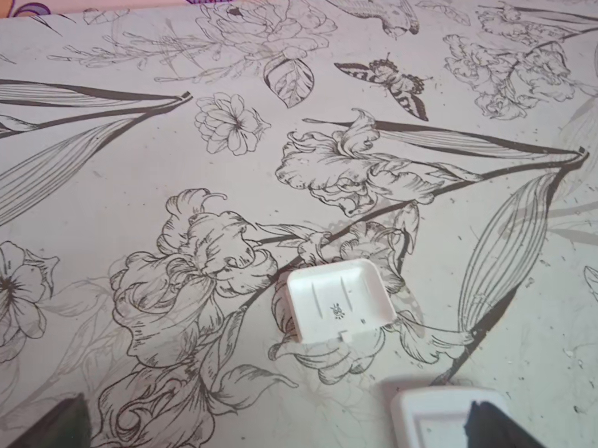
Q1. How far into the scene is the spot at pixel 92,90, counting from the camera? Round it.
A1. 0.28 m

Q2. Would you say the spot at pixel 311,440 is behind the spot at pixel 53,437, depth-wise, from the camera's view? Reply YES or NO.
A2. YES

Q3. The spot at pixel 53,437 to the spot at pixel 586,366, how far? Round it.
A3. 0.26 m

